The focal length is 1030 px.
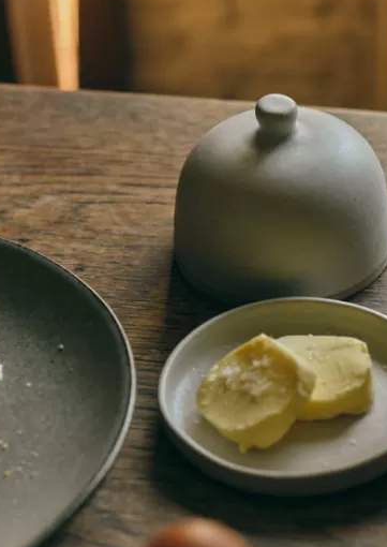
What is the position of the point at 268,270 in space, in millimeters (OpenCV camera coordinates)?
(47, -2, 649)

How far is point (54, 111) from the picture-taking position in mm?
959

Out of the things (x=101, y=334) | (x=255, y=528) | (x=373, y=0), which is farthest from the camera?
(x=373, y=0)

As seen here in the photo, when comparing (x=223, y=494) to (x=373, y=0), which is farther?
(x=373, y=0)

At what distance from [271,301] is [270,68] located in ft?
3.99

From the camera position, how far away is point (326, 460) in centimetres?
54

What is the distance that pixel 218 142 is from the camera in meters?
0.67

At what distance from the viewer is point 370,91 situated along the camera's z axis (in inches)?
69.8

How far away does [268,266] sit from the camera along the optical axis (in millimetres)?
648

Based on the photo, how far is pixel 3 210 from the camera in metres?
0.81

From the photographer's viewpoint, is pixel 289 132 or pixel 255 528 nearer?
pixel 255 528

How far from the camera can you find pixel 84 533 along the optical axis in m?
0.52

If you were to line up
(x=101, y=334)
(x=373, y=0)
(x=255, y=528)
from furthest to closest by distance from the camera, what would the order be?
(x=373, y=0) > (x=101, y=334) > (x=255, y=528)

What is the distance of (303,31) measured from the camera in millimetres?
1736

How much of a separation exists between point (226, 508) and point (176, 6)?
54.1 inches

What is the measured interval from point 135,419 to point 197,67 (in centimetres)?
131

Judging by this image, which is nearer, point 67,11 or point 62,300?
point 62,300

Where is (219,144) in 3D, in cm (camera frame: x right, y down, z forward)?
(2, -8, 67)

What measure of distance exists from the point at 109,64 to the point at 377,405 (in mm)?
1354

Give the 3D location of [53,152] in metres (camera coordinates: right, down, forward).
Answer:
(-0.12, -0.10, 0.89)

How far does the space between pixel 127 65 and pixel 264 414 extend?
139 cm

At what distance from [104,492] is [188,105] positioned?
49 centimetres

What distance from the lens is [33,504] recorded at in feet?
1.72
